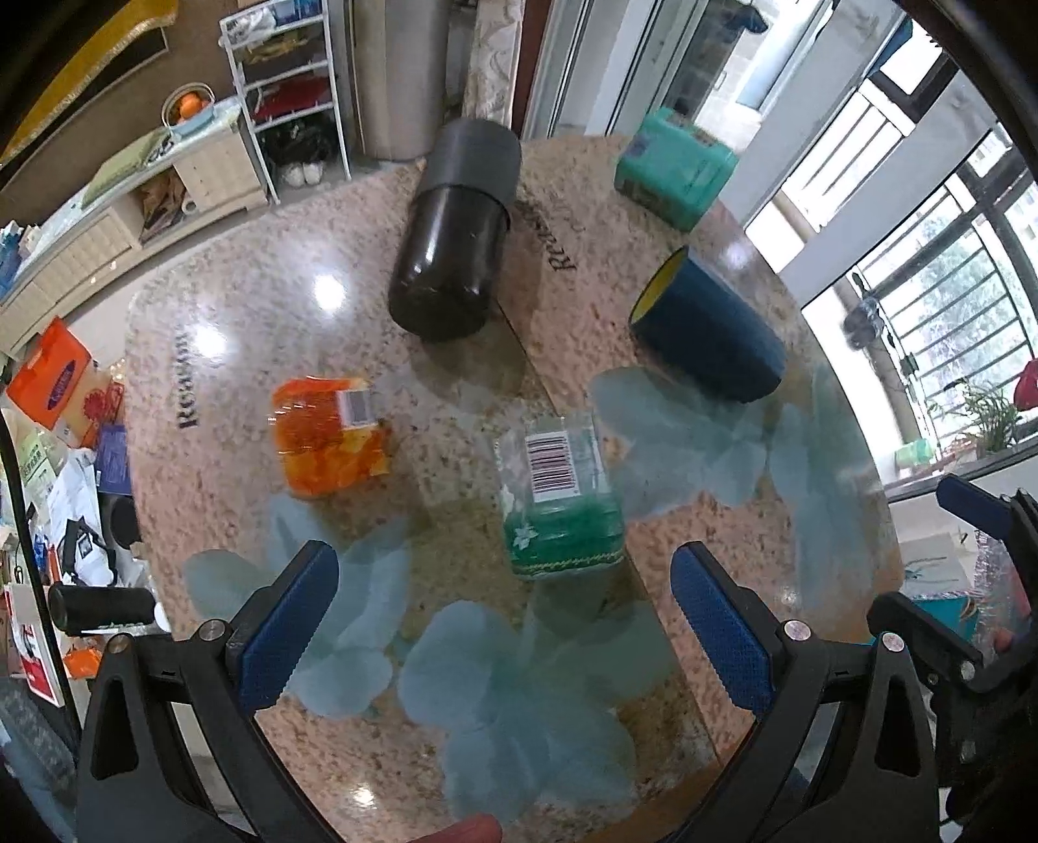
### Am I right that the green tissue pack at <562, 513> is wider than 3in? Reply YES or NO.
NO

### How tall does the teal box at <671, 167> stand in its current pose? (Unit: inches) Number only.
3.9

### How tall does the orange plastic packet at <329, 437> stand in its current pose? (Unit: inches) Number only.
2.5

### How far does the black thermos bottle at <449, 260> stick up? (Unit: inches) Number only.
3.0

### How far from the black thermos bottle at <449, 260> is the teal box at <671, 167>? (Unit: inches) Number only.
8.8

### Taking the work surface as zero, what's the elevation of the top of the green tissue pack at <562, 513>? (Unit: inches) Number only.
2.5

